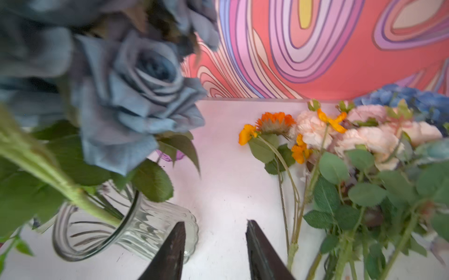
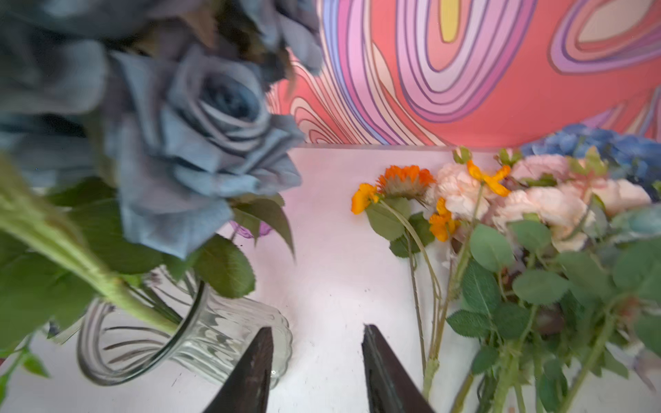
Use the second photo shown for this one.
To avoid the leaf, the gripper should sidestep right.
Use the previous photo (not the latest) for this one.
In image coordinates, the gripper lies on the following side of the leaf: right.
